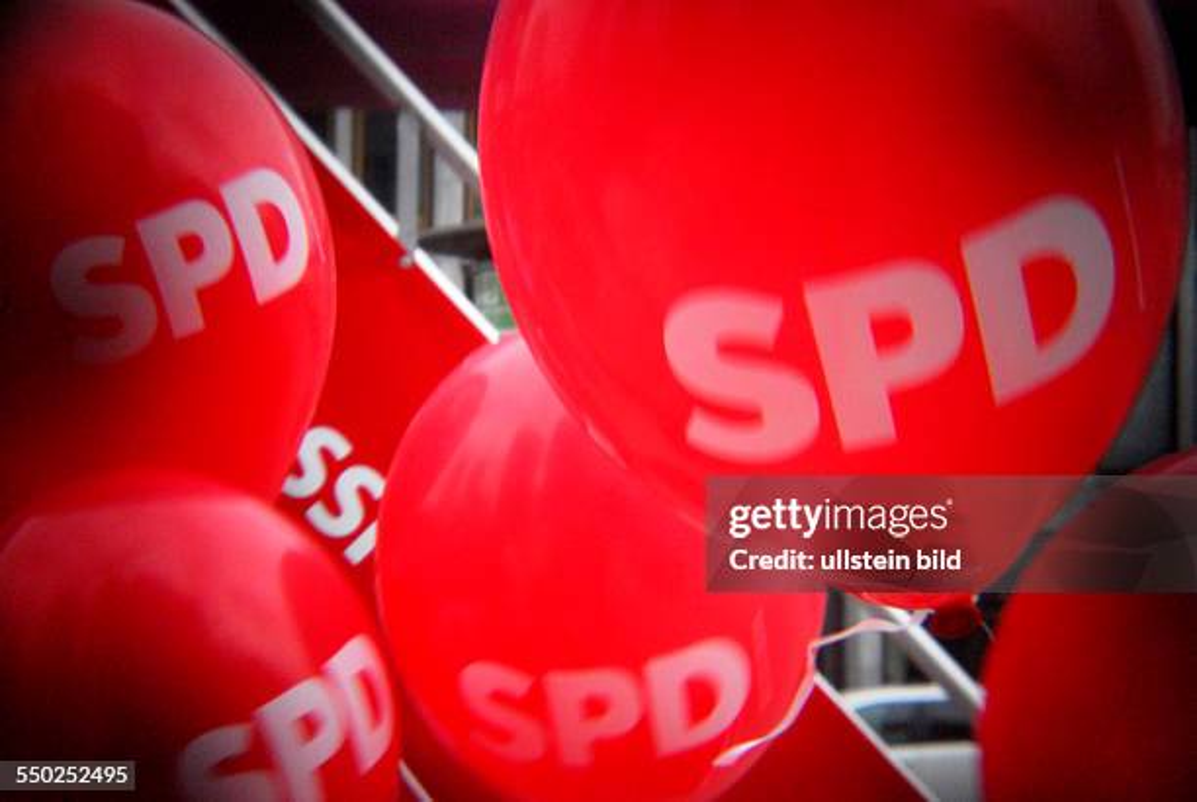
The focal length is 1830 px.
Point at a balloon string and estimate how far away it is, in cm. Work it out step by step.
Pixel: (808, 679)
Edges: (716, 767), (930, 611)
Size in pixels = √((930 − 716)² + (767 − 611)²) = 265 px
Physical size ≈ 13.0 cm
Distance from the camera = focal length × physical size ÷ size in pixels = 1830 × 13.0 ÷ 265 = 89.8 cm
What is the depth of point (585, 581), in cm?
86.0
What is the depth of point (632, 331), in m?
0.767
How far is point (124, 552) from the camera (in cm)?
84.9
